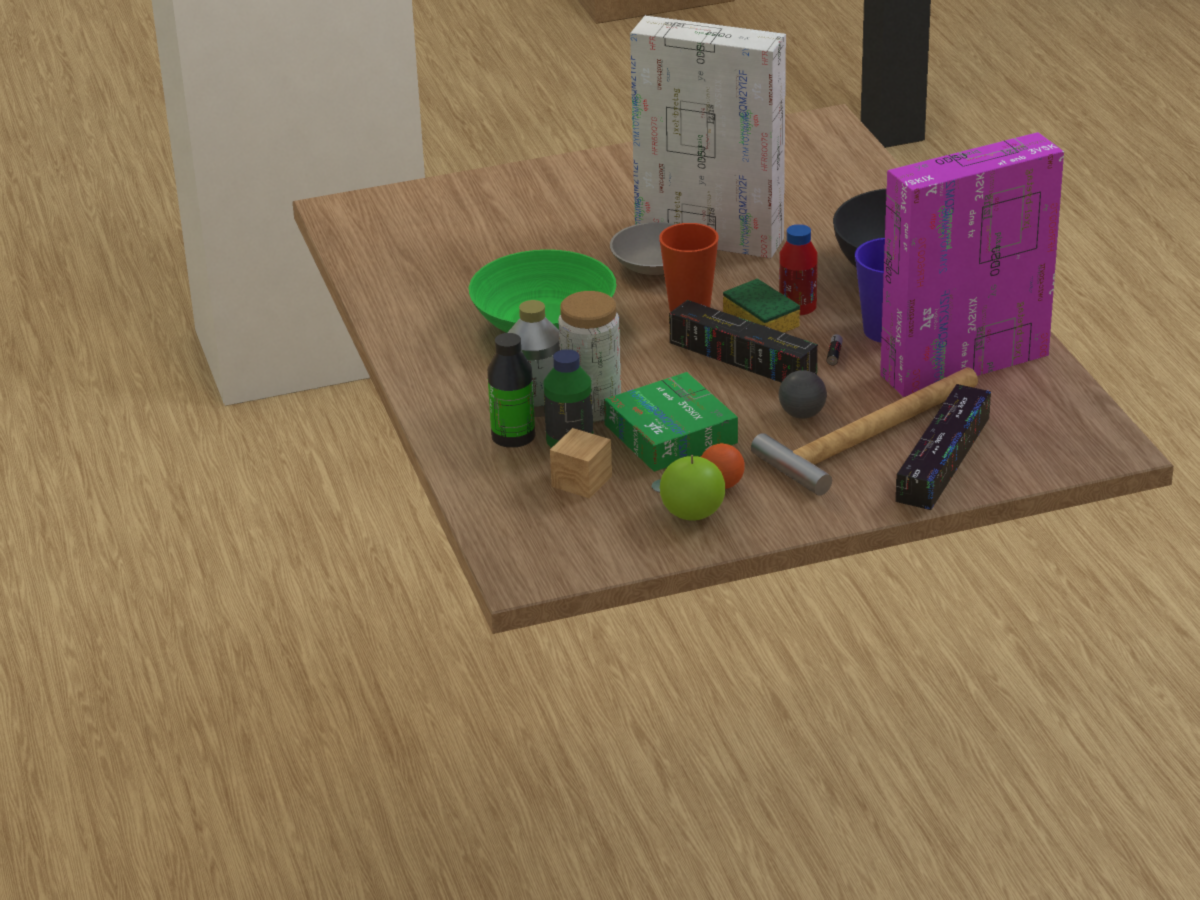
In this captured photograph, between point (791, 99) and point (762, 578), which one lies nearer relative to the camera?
point (762, 578)

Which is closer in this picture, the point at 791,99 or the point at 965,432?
the point at 965,432

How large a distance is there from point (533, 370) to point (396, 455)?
156.6cm

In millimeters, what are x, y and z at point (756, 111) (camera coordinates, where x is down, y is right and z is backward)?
(-425, 196, -3351)

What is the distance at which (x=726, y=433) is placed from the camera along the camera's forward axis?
3088 millimetres

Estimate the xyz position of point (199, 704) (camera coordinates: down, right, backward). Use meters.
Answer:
(0.392, -0.616, -4.110)

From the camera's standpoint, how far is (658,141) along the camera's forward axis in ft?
11.239

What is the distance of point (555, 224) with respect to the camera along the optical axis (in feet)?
11.658

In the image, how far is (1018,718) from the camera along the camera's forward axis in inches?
158.46

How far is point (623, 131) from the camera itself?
5.668 meters

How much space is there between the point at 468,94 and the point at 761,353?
275.4 cm

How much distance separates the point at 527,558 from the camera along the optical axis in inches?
115.32

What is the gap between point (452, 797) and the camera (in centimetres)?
391.3

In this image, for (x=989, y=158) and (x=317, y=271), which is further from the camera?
(x=317, y=271)

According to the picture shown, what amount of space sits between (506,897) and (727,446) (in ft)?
3.277

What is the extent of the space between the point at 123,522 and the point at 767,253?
1.523 m

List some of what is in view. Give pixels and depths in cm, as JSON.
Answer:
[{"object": "sponge", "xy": [762, 306], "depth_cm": 330.0}, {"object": "bottle", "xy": [799, 268], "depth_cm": 330.3}]

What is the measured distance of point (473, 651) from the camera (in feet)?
13.778
